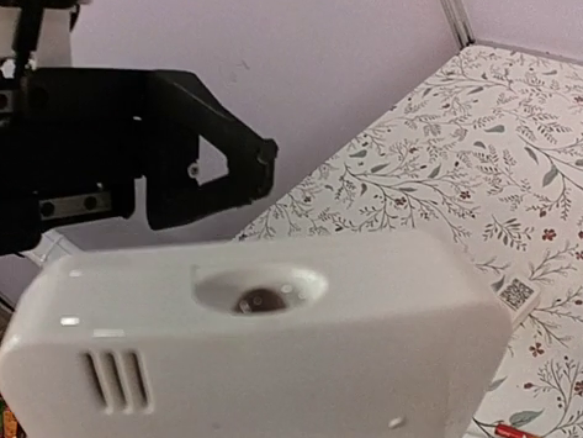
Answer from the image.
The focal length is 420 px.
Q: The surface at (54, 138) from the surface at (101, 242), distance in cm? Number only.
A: 50.7
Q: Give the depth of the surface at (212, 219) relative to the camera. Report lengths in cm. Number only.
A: 71.5
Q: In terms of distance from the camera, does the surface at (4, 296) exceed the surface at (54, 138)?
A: Yes.
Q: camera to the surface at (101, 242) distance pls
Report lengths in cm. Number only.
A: 60.3
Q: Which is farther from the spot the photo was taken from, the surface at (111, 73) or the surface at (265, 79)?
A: surface at (265, 79)
